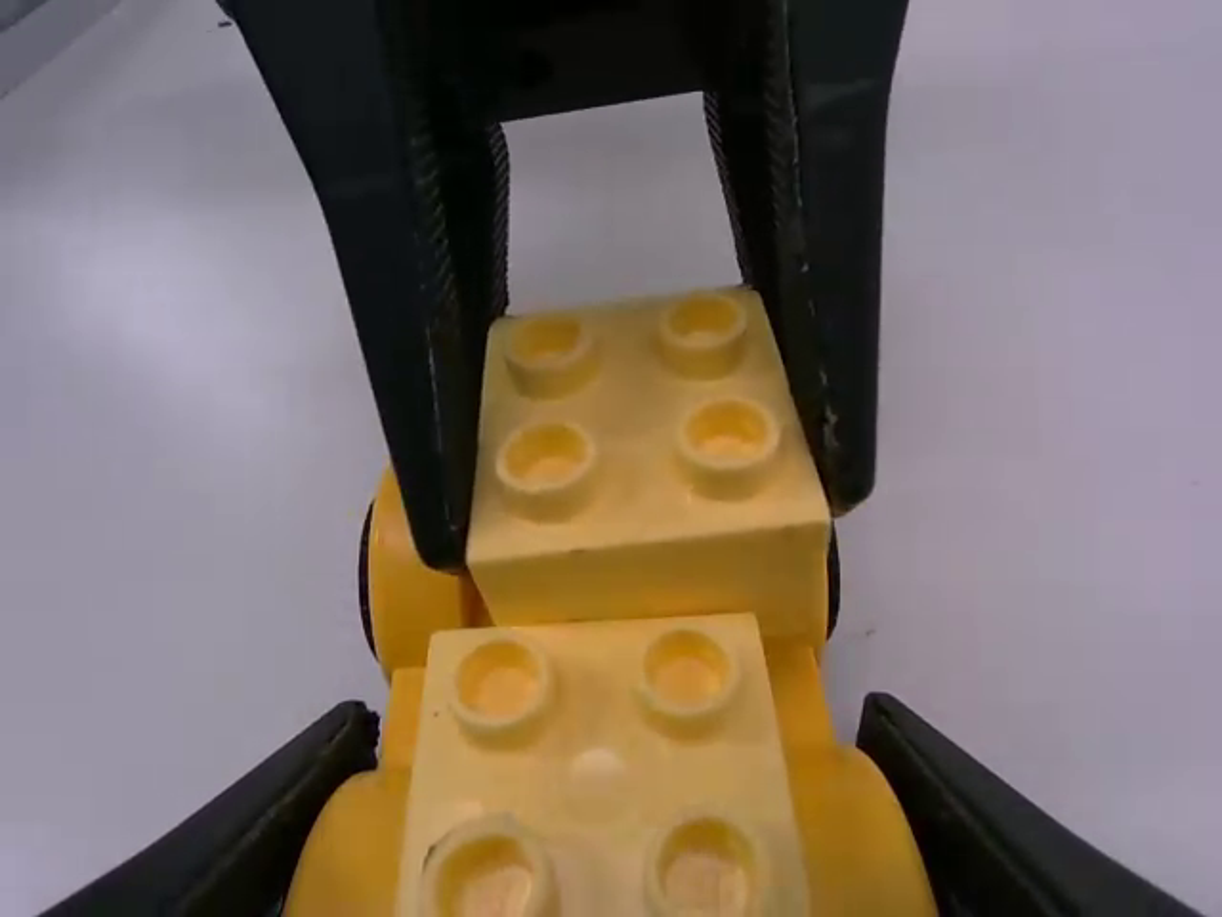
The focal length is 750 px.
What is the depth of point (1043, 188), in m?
0.191
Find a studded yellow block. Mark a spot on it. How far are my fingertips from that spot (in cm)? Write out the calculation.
Where the fingertips would meet: at (618, 742), depth ≈ 9.5 cm
Studded yellow block: at (600, 772), depth ≈ 6.1 cm
Ahead = object depth - fingertip depth = 6.1 - 9.5 = -3.4 cm
Right of the fingertips ≈ -0.2 cm
Down from the fingertips ≈ -1.0 cm
Straight-line distance = sqrt(ahead^2 + right^2 + down^2) = sqrt((-3.4)^2 + (-0.2)^2 + (-1.0)^2) = 3.5 cm
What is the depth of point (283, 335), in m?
0.178
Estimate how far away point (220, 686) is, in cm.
11.8
